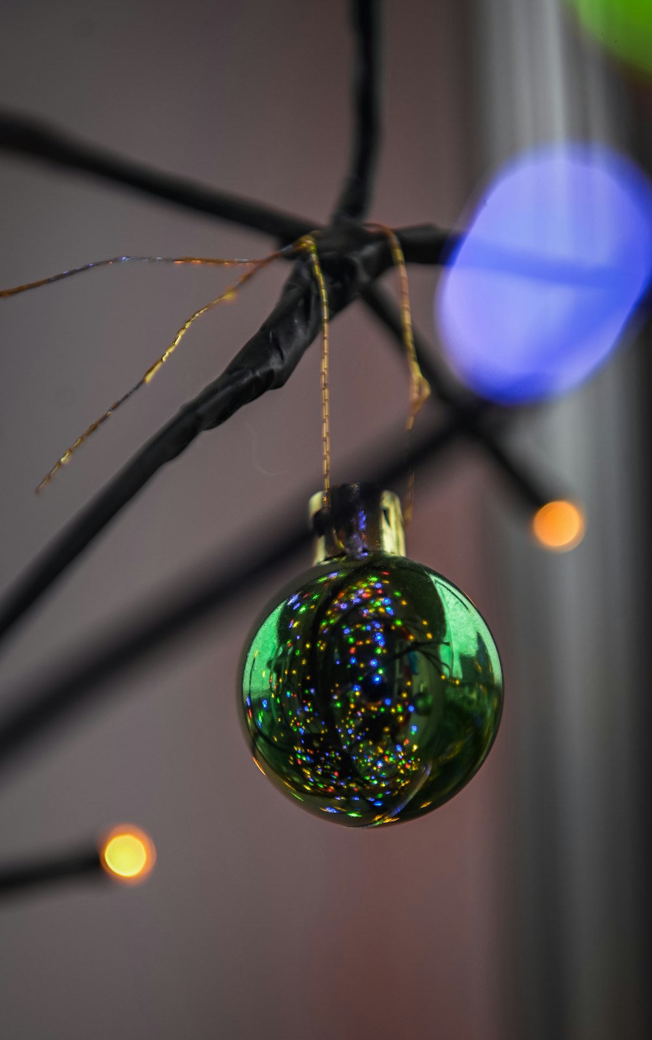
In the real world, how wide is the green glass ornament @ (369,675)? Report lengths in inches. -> 1.1 in
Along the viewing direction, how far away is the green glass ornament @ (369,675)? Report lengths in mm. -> 151 mm
